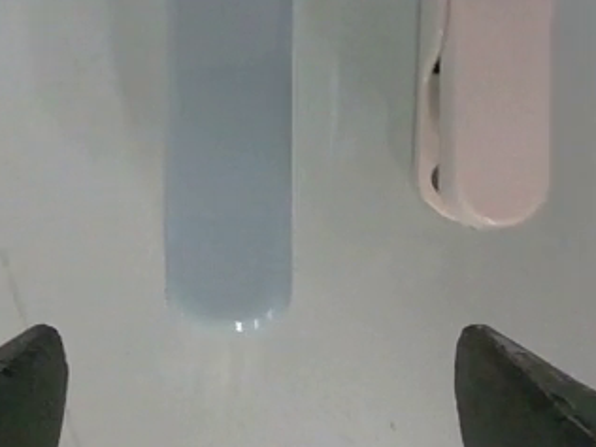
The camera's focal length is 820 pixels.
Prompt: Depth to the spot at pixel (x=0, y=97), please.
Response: 8.6 inches

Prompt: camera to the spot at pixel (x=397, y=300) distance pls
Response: 8.9 inches

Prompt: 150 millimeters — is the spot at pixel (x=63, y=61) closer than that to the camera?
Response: No

